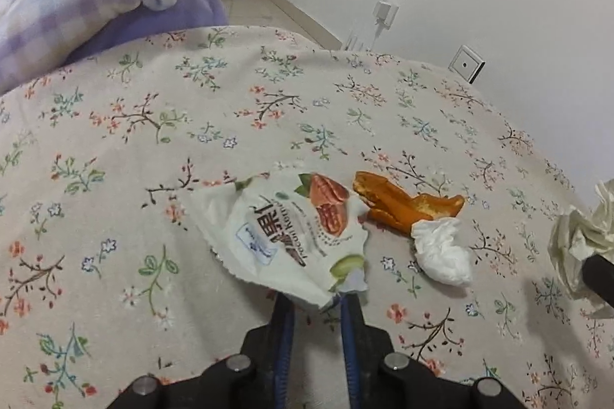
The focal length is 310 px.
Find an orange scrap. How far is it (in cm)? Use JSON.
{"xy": [390, 204], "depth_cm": 17.9}
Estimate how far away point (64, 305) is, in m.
0.106
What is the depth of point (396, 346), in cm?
14.0
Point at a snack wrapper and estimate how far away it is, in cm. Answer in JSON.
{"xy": [287, 231], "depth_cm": 13.0}
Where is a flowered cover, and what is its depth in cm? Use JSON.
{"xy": [76, 279], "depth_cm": 11.5}
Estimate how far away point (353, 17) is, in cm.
99.2
